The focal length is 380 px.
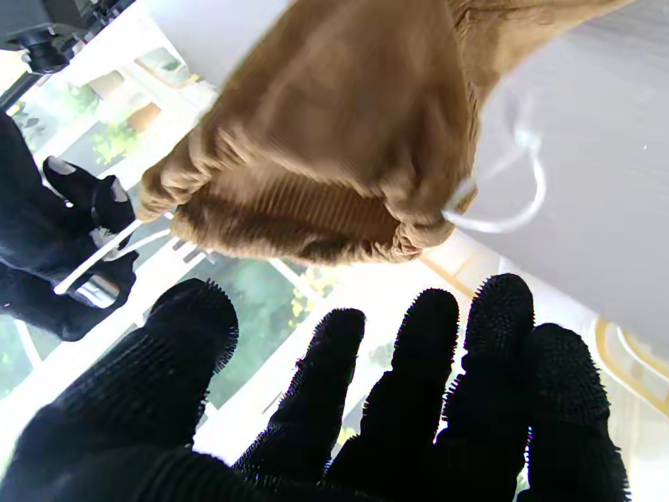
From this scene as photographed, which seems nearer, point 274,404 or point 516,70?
point 516,70

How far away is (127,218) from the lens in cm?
22.5

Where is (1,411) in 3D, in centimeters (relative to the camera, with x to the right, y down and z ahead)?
(-51.0, 24.6, 57.9)

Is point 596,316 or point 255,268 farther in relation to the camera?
point 255,268

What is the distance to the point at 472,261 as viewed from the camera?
0.520m

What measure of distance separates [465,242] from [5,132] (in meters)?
0.491

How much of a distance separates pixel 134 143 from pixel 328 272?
567 mm

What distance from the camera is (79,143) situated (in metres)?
0.880

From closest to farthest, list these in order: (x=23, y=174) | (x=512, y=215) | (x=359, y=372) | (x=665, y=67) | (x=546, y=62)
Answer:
1. (x=23, y=174)
2. (x=665, y=67)
3. (x=546, y=62)
4. (x=512, y=215)
5. (x=359, y=372)

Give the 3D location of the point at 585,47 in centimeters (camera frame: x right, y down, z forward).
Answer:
(14.9, -12.0, 22.5)

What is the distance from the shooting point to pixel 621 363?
42.0cm

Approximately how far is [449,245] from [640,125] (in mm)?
312

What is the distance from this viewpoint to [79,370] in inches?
22.73

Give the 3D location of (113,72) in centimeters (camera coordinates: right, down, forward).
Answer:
(-53.7, -43.2, 95.6)

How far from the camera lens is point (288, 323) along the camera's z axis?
54.1cm

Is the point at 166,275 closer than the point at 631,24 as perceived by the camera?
No

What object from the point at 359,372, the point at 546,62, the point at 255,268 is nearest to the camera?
the point at 546,62

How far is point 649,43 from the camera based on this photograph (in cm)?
19.8

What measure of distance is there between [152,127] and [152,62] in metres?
0.214

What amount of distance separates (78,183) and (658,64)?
1.060 ft

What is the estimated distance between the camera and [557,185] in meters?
0.333

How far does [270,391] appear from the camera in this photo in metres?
0.512

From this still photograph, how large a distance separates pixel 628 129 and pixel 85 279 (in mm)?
328
